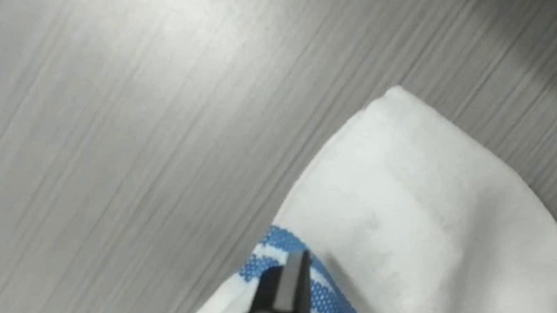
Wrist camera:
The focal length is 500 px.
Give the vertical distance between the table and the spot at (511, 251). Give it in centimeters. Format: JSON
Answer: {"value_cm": 1.8}
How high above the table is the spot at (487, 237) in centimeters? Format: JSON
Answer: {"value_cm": 2.2}
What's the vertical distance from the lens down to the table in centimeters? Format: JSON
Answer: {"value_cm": 19.4}
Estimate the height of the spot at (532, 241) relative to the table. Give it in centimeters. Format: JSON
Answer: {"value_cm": 1.6}
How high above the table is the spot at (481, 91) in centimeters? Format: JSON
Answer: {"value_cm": 0.0}
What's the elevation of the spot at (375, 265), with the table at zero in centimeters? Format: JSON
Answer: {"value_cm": 3.3}
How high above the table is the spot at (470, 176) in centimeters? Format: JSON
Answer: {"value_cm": 2.5}
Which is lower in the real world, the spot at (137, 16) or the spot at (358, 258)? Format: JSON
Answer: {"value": "spot at (137, 16)"}
